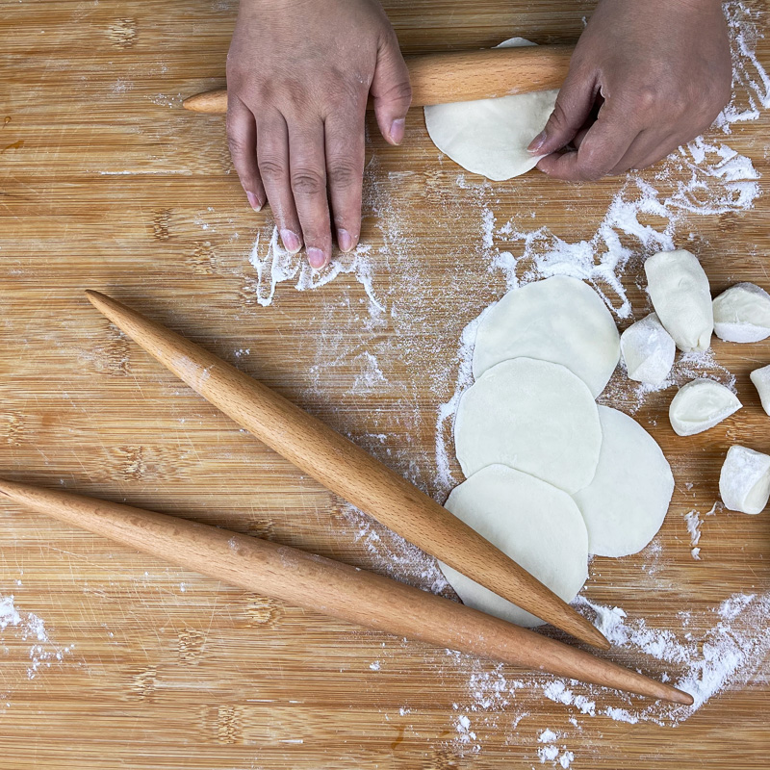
How much is the width of the piece of dough located at (x=522, y=536) in cm? Answer in JSON.
=> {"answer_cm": 9.3}
What width must the gripper clear to close on the tapered rolling pin located at (x=347, y=468) in cm? Answer in JSON.
=> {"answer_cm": 3.1}
Determine the distance from the tapered rolling pin located at (x=347, y=468) to the piece of dough located at (x=522, y=536). Give it in cm. Answer in JSON.
=> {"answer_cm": 12.0}
Give me the longest visible dimension of the tapered rolling pin located at (x=347, y=468). Give it in cm. Answer in JSON.
=> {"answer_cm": 38.3}
